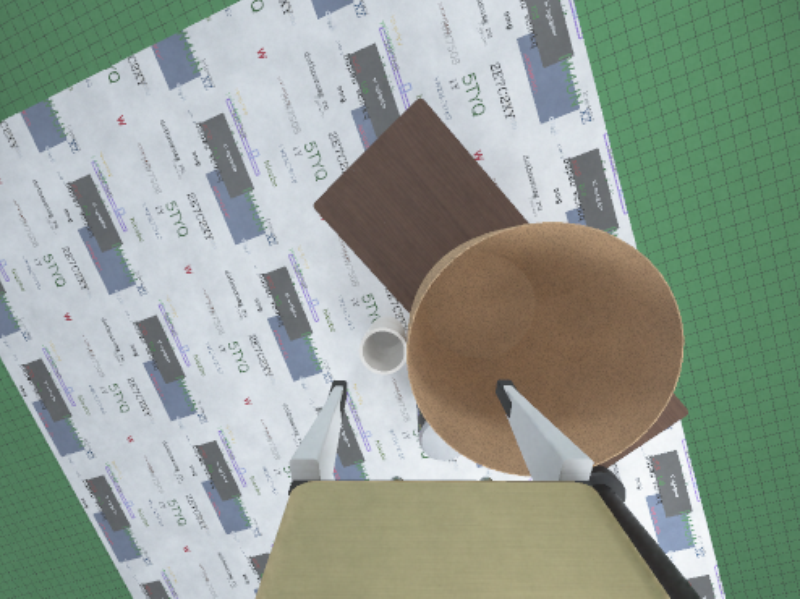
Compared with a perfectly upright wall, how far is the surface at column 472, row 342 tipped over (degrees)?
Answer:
90
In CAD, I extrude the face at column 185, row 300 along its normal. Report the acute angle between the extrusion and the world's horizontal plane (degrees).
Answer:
90
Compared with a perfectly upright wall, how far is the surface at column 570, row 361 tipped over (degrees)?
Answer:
10
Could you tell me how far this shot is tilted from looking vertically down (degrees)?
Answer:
11
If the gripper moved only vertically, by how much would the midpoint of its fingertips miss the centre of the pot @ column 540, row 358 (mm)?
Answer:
113
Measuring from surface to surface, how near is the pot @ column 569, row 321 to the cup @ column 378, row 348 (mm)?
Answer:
14
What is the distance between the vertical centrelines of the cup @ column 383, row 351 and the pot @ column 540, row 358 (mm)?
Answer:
161
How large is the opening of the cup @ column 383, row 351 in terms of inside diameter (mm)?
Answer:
60
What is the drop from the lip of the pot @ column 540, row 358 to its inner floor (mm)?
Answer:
214
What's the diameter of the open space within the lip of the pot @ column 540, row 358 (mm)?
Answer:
241
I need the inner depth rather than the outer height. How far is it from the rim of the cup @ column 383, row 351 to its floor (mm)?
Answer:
84
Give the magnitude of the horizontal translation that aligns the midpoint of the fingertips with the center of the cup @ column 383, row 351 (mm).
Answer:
73
